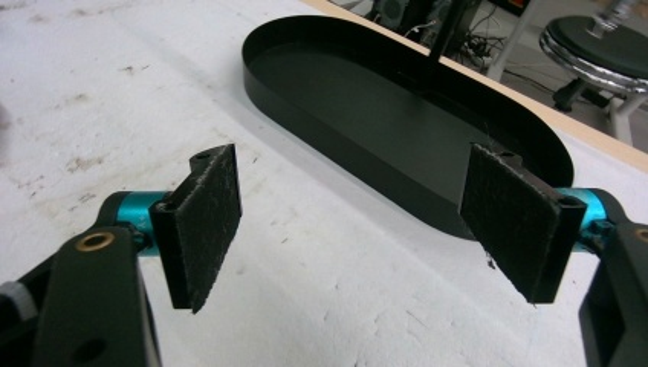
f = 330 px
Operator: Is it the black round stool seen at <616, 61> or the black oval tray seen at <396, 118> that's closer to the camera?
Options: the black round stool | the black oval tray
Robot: the black oval tray
